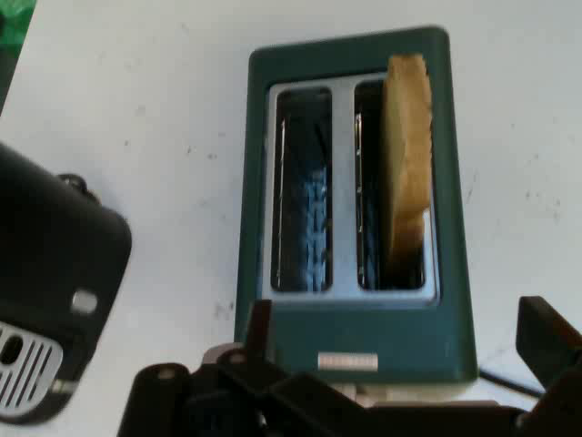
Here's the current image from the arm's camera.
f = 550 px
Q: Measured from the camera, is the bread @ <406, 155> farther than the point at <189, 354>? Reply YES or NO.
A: NO
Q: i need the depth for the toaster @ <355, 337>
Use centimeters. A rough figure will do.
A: 28cm or so.
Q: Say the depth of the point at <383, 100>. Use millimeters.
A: About 329mm from the camera.
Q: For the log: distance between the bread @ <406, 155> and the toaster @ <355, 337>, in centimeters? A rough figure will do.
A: Roughly 10cm in a straight line.
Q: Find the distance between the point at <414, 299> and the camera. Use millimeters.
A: 282mm from the camera.
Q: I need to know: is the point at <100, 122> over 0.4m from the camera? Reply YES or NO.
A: YES
